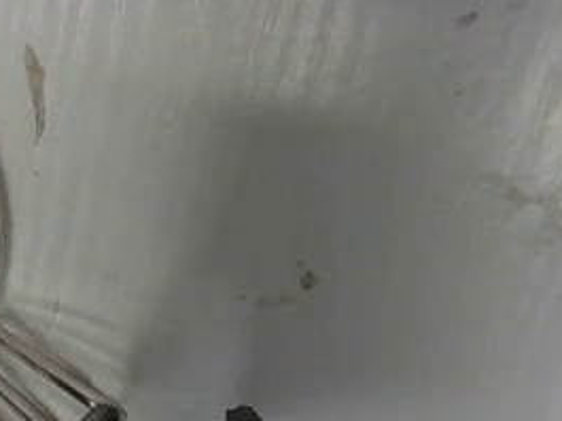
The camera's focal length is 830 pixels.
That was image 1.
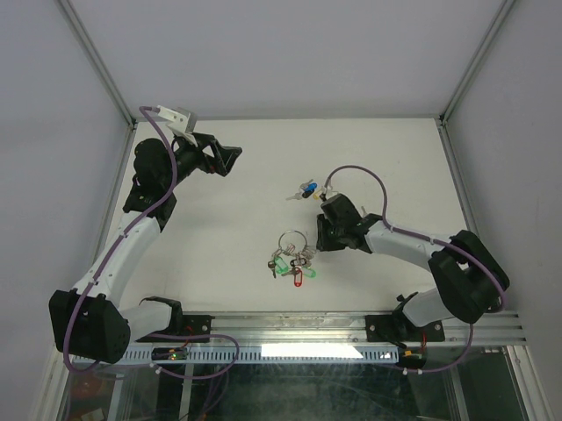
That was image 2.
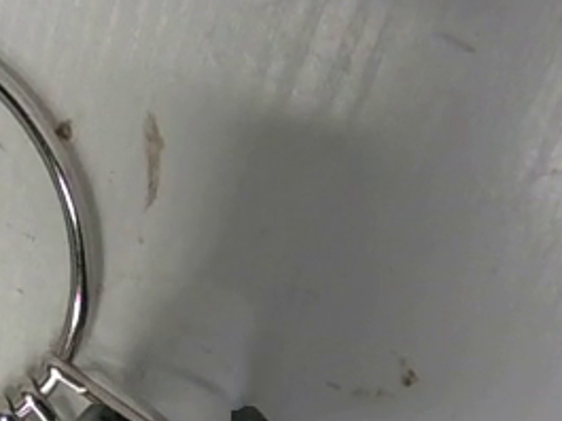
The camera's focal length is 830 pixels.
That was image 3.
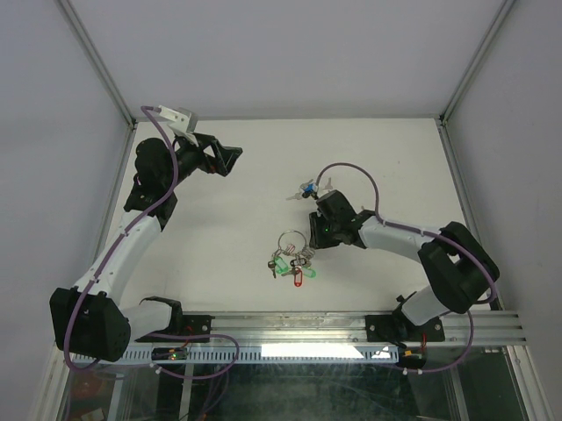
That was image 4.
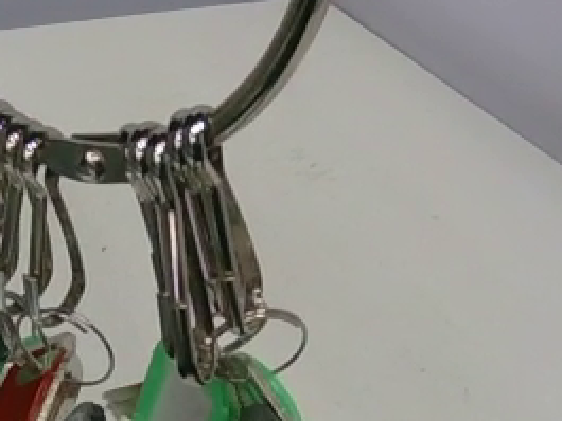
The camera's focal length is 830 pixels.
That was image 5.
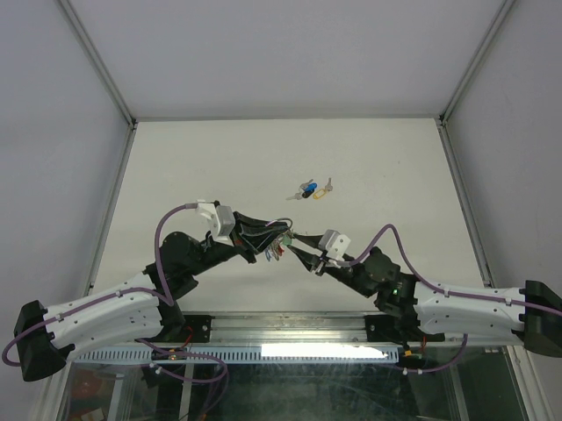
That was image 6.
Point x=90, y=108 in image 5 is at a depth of 64.4 centimeters.
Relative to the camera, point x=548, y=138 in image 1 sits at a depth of 13.3 centimeters.
